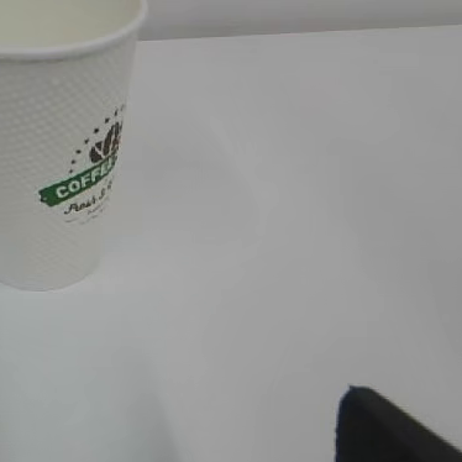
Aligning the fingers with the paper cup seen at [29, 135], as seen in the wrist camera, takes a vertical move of 4 cm up.
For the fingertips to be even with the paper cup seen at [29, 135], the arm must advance 11 cm.
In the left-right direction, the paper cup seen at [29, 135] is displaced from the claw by 4 cm left.
